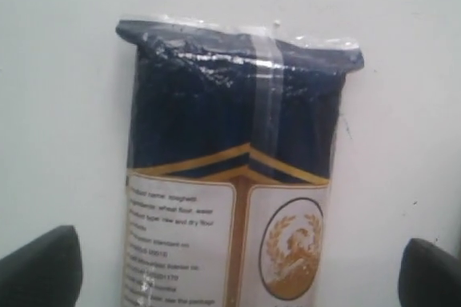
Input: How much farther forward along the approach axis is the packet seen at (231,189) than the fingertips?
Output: Around 0.031 metres
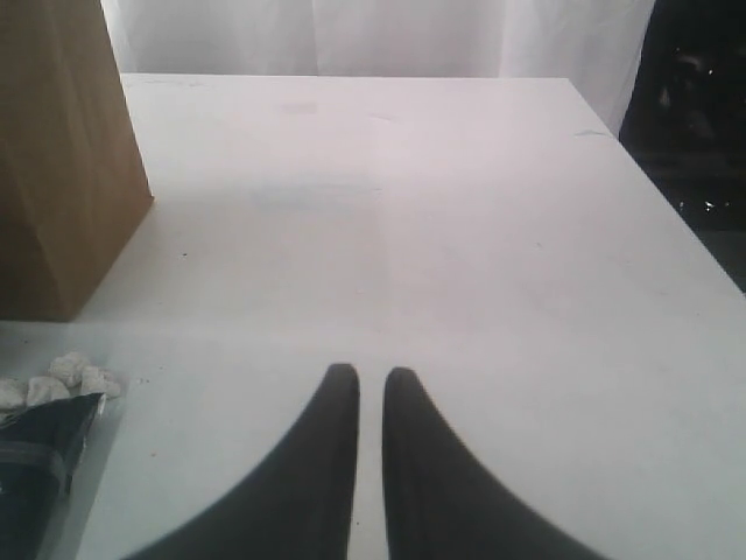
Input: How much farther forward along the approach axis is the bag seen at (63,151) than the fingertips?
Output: Around 0.242 metres
